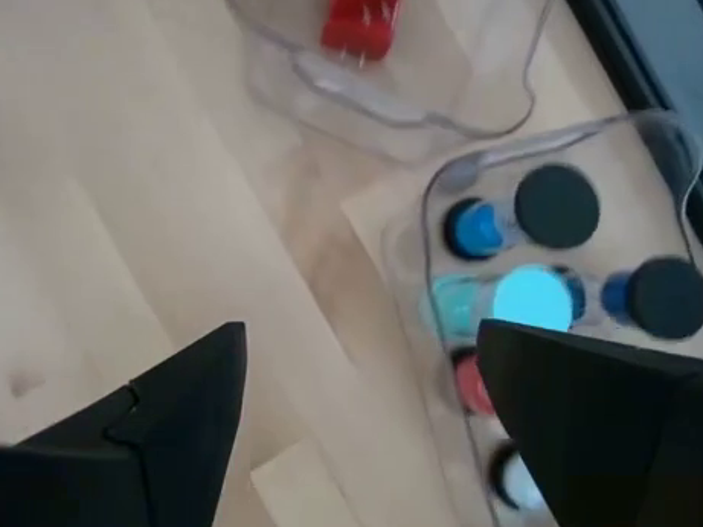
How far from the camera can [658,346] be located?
0.388m

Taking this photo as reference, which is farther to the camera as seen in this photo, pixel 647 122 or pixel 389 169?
pixel 647 122

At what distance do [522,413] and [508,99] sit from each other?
332 mm

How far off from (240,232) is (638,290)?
0.233 m

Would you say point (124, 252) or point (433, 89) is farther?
point (433, 89)

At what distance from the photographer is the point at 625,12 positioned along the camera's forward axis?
15.28 inches

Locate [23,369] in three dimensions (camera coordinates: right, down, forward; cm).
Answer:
(-19.9, 6.4, 28.8)

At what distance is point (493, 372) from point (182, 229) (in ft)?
0.841

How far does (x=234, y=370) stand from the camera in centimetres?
9.3

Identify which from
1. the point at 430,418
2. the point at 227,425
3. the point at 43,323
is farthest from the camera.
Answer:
the point at 430,418

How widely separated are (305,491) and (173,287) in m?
0.158

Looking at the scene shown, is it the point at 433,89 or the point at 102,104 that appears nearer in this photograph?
the point at 102,104

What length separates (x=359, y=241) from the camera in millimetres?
342

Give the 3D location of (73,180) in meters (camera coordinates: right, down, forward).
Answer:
(-0.176, -0.053, 0.302)

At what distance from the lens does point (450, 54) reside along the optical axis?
0.369 metres

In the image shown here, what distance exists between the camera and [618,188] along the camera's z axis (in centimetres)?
39.3

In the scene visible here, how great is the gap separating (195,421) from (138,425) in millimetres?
14

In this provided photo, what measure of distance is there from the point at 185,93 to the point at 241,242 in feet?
0.349

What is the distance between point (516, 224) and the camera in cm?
26.6

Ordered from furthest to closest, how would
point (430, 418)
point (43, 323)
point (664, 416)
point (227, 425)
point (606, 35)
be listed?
point (606, 35)
point (430, 418)
point (43, 323)
point (227, 425)
point (664, 416)

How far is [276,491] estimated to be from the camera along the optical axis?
31.7 centimetres

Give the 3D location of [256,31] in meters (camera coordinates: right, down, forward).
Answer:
(-0.065, -0.160, 0.337)

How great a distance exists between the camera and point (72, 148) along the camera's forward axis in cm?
30.3
